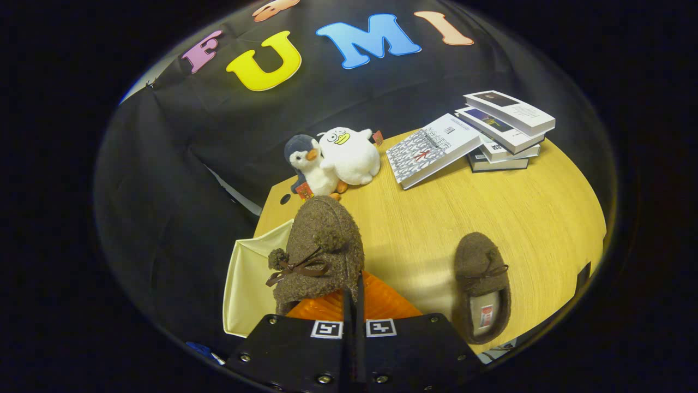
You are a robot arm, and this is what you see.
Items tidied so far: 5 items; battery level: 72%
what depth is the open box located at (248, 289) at The open box located at (248, 289) appears at a camera distance of 29.4 cm.
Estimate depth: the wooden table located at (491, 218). The wooden table located at (491, 218) is at a depth of 29.1 cm.
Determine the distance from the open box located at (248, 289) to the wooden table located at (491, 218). The wooden table located at (491, 218) lies at a distance from the open box located at (248, 289) of about 54.0 cm.
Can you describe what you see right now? My gripper is at a brown fuzzy shoe, with its likely pair on a wooden table that also holds two plush toys and some books, in front of a black backdrop with colourful letters.
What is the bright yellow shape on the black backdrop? The letter U
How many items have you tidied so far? 5 items
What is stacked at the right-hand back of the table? A pile of books
